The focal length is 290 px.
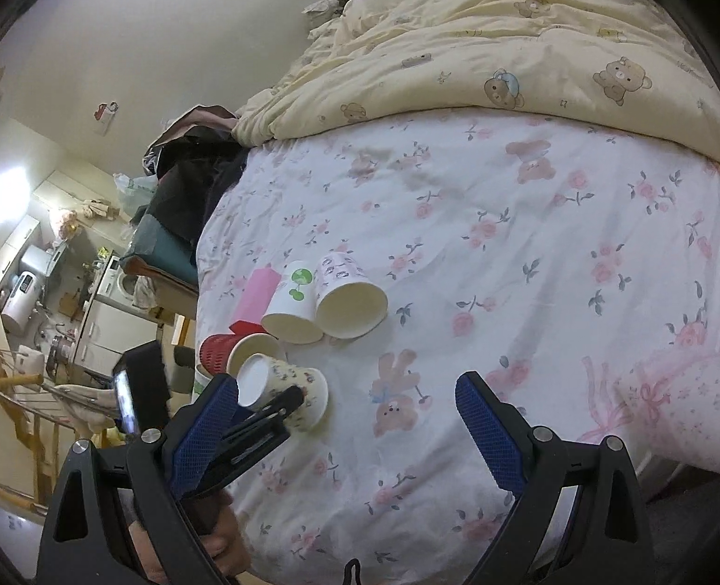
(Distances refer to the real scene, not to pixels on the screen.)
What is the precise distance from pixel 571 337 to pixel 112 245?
3.489 m

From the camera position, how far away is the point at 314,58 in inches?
34.66

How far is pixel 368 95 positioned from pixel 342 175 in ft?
0.497

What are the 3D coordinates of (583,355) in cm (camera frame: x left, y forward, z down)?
(-15.7, 15.3, 4.3)

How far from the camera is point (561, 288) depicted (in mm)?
182

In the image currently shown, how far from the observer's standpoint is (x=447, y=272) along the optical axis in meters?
0.267

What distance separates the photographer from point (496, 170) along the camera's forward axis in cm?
26.1

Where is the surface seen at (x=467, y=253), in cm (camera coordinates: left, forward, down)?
(-10.3, 25.9, -3.8)

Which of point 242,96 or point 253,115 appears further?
point 242,96

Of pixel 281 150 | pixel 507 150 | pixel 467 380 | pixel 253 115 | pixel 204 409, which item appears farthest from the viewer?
pixel 253 115

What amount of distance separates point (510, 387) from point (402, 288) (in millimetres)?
149

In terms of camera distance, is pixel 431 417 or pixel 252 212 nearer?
pixel 431 417

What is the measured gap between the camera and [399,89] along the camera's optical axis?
1.156 feet

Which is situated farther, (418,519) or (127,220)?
(127,220)

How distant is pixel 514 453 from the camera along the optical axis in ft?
0.213

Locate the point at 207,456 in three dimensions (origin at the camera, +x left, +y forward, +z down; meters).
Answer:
(0.052, 0.077, 0.057)

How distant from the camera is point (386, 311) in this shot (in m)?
0.292

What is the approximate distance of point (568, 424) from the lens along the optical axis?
0.462ft

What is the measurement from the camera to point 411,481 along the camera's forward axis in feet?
0.602

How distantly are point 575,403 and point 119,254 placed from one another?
350.4cm

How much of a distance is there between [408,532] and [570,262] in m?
0.248

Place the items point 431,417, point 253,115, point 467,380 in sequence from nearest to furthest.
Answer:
point 467,380 < point 431,417 < point 253,115

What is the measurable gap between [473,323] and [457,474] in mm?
123
